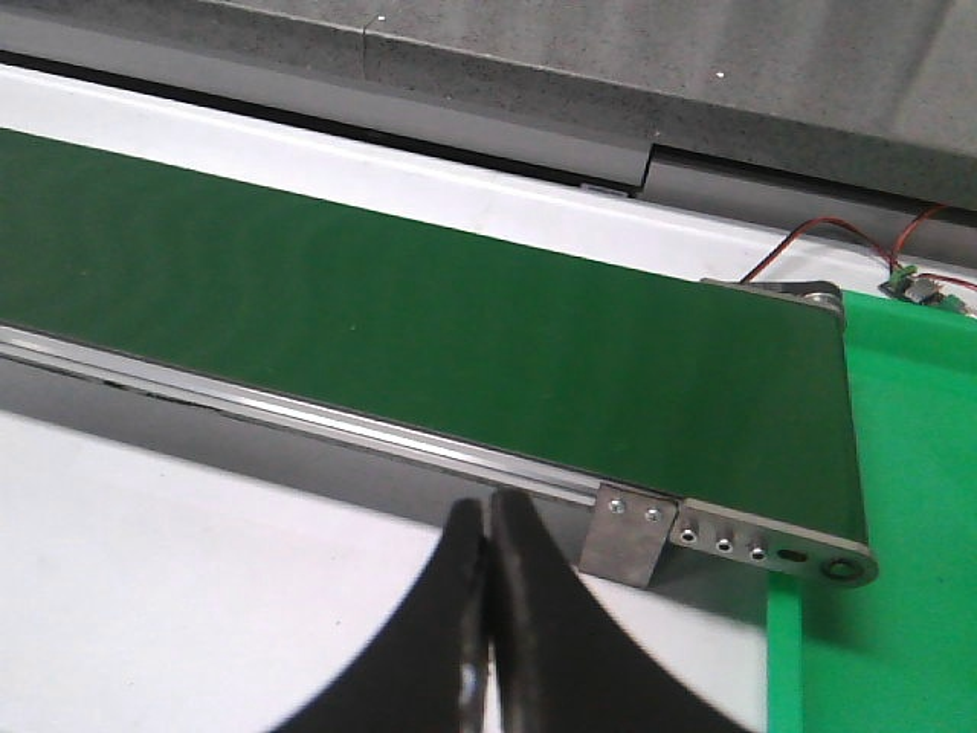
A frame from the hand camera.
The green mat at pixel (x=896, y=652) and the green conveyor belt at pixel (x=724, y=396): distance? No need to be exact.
14 cm
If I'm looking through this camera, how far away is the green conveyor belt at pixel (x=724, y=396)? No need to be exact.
35 cm
